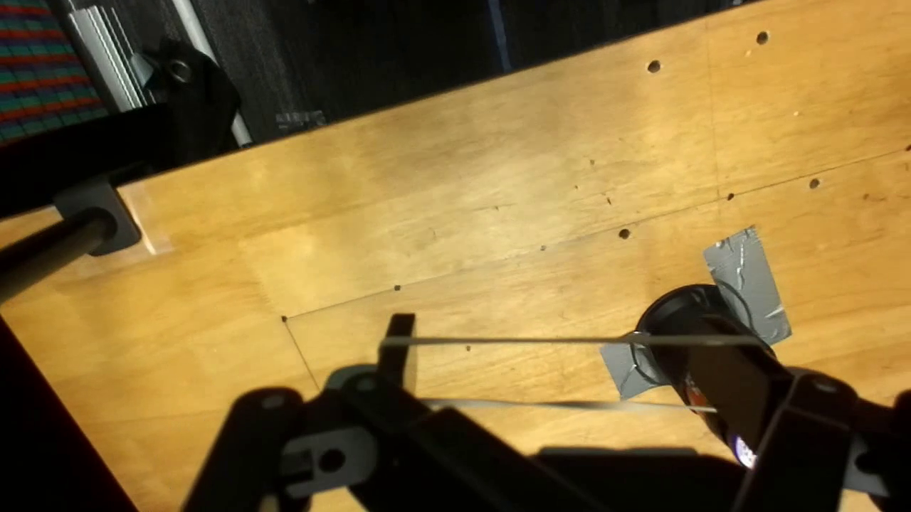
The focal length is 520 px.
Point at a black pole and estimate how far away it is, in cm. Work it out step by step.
Location: (43, 253)
Endpoints: (40, 231), (61, 267)
Apparent size = √((61 - 40)² + (267 - 231)²) = 42 px
True size ≈ 2.7 cm
Depth = focal length × true size / apparent size = 520 × 2.7 / 42 = 33.4 cm
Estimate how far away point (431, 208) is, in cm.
42.0
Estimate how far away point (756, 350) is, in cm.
13.1
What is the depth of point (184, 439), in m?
0.496
